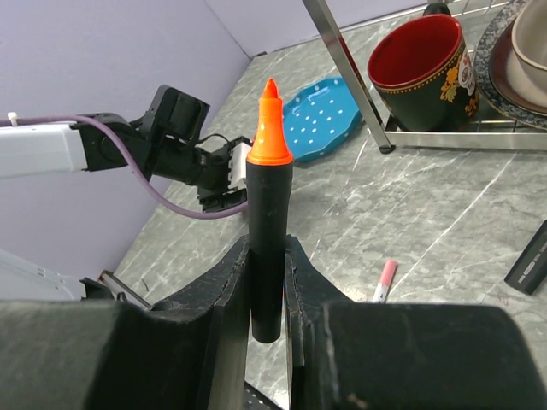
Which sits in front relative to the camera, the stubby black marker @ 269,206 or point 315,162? The stubby black marker @ 269,206
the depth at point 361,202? 48 cm
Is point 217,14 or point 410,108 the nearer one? Point 410,108
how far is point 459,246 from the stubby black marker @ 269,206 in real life 32 cm
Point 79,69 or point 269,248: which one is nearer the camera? Point 269,248
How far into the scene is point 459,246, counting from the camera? 37 cm
